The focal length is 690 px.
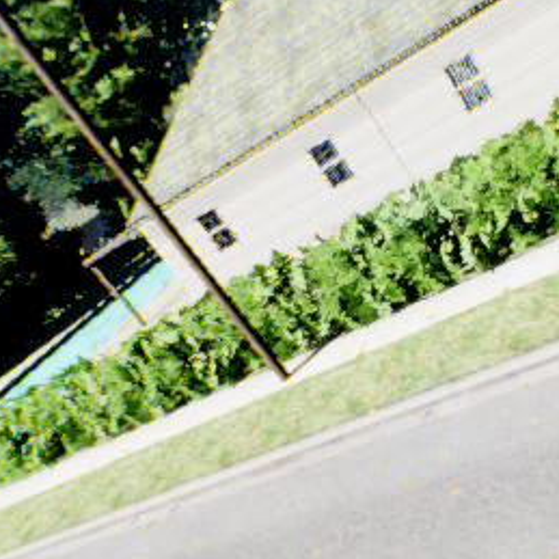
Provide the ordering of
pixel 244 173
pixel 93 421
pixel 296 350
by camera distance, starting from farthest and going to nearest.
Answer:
pixel 244 173
pixel 93 421
pixel 296 350

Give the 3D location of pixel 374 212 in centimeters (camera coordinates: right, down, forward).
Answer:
(181, -124, 1264)

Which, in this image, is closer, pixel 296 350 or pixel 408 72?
pixel 296 350

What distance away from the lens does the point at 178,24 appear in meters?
52.4

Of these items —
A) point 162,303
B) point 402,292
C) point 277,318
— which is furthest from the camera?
point 162,303

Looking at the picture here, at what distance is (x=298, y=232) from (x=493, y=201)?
42.9 ft

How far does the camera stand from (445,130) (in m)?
19.7

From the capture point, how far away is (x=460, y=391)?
342 inches

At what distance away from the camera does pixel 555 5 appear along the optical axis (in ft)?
55.7

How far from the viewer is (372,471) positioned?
8511 millimetres

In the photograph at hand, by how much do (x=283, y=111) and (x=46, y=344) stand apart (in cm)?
2707

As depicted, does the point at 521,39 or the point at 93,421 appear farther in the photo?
the point at 521,39

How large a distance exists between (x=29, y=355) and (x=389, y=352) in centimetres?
3698

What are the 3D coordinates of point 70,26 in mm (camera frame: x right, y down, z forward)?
(-13356, -16984, 50648)

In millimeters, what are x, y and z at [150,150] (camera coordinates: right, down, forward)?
(-8349, -8965, 50811)

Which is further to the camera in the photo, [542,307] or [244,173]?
[244,173]

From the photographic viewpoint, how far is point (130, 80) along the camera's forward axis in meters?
49.9

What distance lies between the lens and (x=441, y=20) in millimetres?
18279

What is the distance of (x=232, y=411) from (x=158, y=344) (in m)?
2.47

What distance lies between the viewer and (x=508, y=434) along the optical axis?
286 inches

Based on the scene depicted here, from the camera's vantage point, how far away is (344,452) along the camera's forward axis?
9416 millimetres

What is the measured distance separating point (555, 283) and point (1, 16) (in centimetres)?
911

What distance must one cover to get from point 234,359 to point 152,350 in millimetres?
1672
